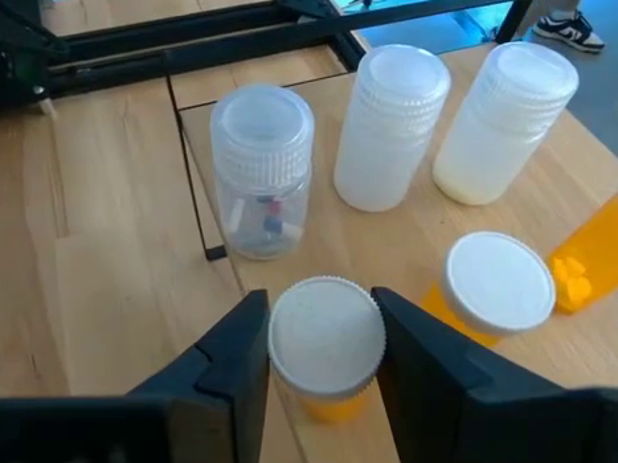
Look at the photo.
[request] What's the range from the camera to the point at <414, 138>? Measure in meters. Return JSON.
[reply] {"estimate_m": 0.153}
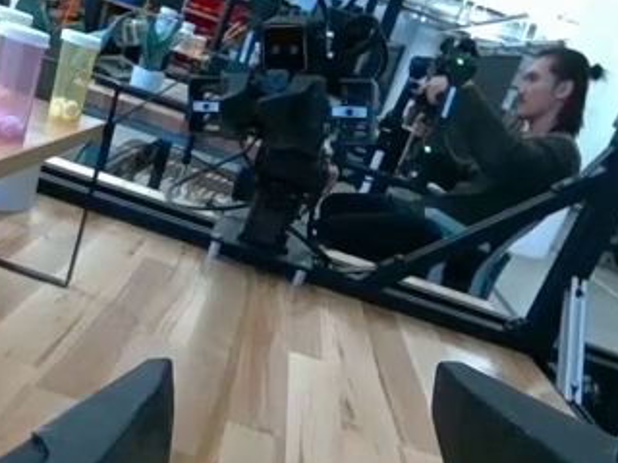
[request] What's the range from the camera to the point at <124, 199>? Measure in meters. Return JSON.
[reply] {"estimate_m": 0.788}
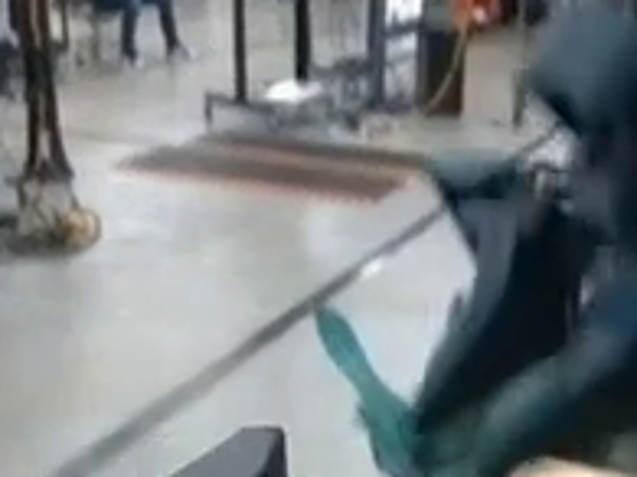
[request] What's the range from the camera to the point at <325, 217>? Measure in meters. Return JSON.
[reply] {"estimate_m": 4.634}
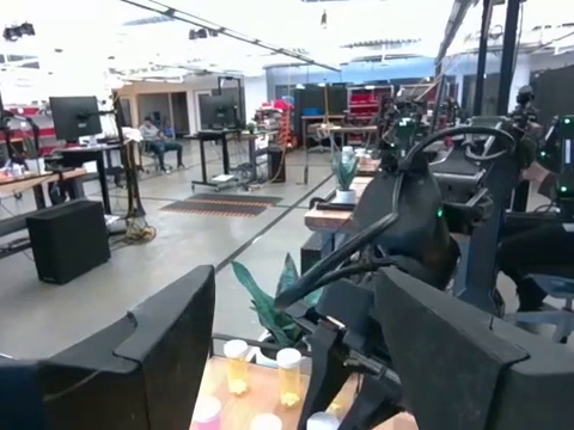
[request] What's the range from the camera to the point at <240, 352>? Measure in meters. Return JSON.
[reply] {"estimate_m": 0.446}
